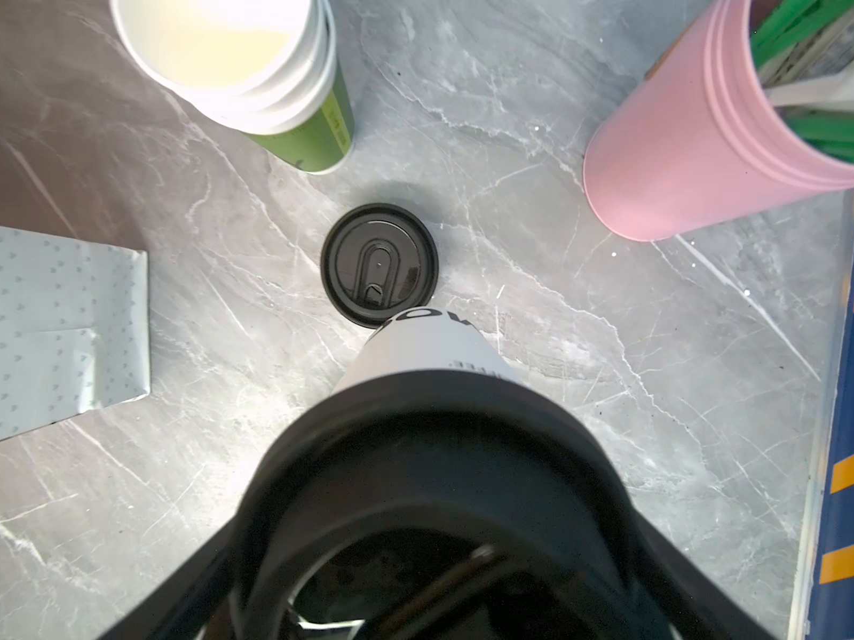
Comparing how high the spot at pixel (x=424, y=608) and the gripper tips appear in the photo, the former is lower.
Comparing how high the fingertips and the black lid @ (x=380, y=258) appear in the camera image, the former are lower.
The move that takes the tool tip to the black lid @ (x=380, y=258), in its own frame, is 45 mm to the left, 3 mm up and 190 mm forward.
